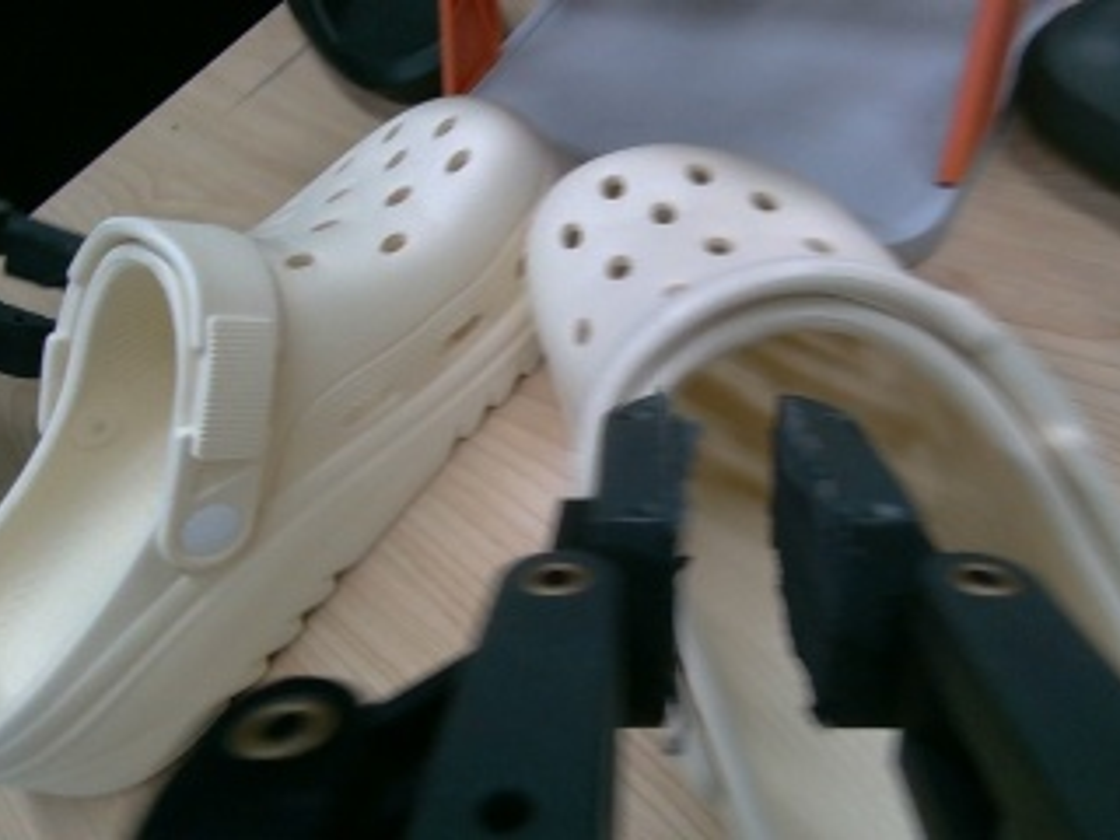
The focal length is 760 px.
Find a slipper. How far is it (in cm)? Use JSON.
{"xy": [281, 358], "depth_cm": 20.5}
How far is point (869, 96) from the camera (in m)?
0.282
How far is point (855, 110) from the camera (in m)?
0.280
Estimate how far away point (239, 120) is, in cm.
44.2
